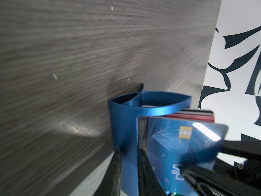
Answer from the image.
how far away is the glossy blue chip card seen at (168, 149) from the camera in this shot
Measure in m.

0.085 m

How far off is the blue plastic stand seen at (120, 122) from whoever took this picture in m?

0.078 m

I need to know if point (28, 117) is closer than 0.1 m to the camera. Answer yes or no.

Yes

